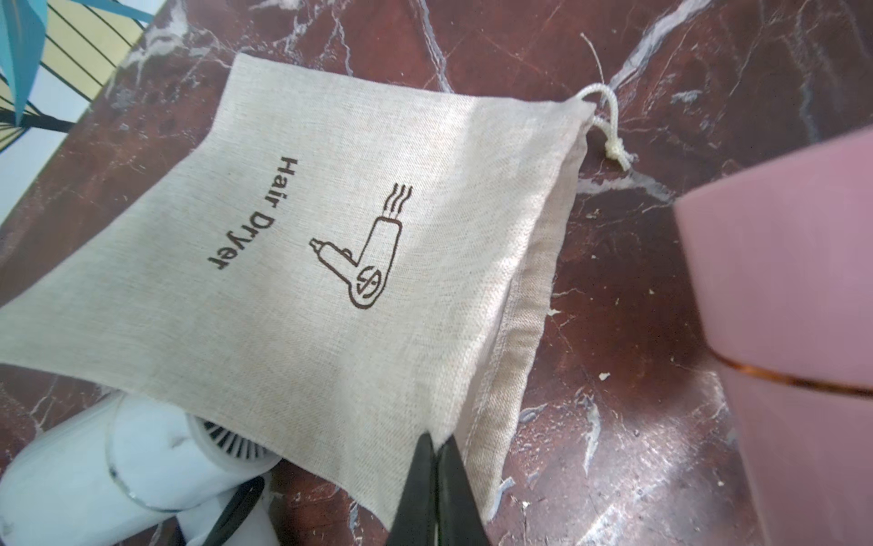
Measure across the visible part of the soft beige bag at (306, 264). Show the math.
Real size ≈ 23.7 cm
Opposite edges: (122, 213), (542, 329)
Apparent size = √((542 − 122)² + (329 − 213)²) = 436 px
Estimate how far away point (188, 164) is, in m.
0.197
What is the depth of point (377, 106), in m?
0.198
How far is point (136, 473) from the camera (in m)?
0.125
